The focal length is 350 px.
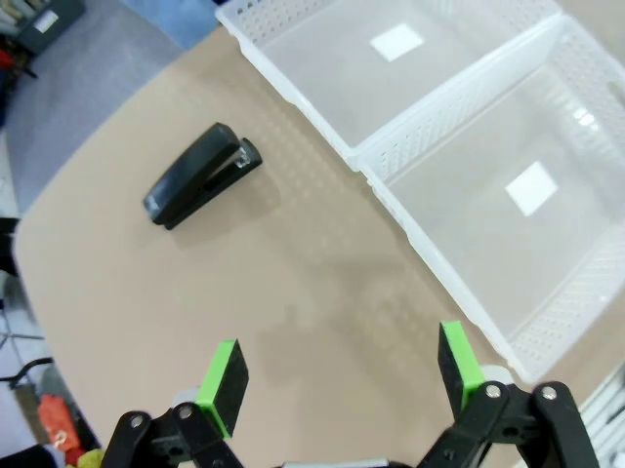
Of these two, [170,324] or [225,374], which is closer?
[225,374]

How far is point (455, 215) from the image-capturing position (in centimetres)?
30.4

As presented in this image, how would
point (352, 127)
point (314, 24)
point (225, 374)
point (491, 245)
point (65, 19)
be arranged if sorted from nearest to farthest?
point (225, 374) → point (491, 245) → point (352, 127) → point (314, 24) → point (65, 19)

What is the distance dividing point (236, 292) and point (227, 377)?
0.21 m

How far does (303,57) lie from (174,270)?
0.859ft

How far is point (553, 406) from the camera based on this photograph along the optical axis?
7.7 cm

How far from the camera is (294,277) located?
319 mm

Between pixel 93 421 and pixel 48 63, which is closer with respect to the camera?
pixel 93 421

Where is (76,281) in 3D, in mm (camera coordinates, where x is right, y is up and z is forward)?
(-284, -49, 354)

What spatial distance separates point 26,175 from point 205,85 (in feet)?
6.54

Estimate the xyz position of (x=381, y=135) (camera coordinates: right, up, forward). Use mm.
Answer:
(49, 77, 249)

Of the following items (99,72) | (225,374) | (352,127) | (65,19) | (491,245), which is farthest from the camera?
(65,19)

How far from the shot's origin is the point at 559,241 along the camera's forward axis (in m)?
0.29

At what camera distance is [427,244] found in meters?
0.23

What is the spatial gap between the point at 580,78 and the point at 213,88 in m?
0.41

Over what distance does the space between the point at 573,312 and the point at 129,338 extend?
0.43 meters

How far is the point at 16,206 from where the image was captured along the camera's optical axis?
1553 millimetres

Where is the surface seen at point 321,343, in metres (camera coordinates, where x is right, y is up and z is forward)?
(0.006, -0.093, 0.308)

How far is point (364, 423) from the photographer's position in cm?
29.3

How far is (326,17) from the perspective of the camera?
1.150 feet

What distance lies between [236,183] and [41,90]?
2.35 meters

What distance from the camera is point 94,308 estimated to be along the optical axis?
0.35 meters
